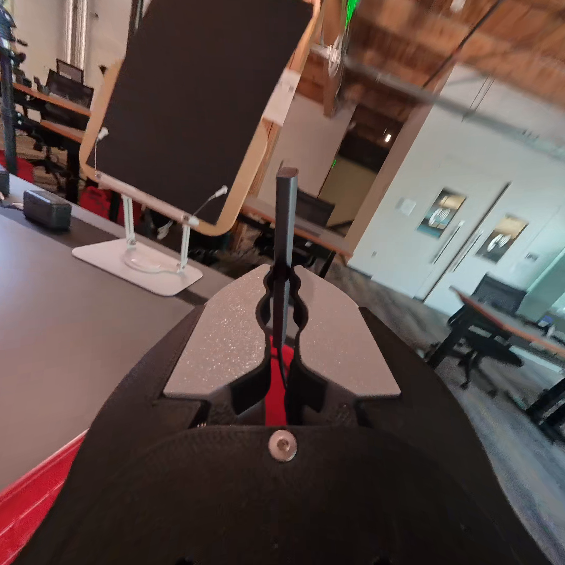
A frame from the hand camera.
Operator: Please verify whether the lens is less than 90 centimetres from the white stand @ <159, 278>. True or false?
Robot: True.
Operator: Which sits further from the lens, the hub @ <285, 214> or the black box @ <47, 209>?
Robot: The black box.
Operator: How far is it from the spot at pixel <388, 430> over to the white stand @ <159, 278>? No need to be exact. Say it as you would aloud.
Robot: Fifty-five centimetres.
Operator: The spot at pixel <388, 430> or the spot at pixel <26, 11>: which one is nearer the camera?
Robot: The spot at pixel <388, 430>.
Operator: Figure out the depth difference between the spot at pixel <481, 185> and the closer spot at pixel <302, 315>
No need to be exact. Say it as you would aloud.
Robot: Three hundred eighty centimetres.
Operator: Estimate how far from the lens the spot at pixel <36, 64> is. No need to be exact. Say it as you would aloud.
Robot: Three hundred fifty-two centimetres.
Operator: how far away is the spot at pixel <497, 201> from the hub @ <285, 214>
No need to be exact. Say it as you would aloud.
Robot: Five hundred thirty-eight centimetres.
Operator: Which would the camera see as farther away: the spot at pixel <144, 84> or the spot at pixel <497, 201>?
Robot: The spot at pixel <497, 201>.
